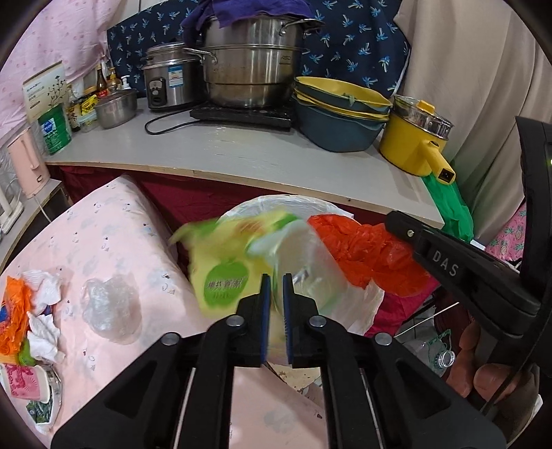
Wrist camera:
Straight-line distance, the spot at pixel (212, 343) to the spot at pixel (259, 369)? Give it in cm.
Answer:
16.2 cm
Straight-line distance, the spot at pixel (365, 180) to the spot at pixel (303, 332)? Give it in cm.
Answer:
36.6 cm
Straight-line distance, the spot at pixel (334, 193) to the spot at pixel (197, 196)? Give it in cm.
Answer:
37.7 cm
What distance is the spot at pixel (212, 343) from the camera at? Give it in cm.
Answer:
6.4 cm
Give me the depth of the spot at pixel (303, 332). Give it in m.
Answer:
0.076 m
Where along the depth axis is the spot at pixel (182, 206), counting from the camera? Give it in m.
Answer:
0.585 m
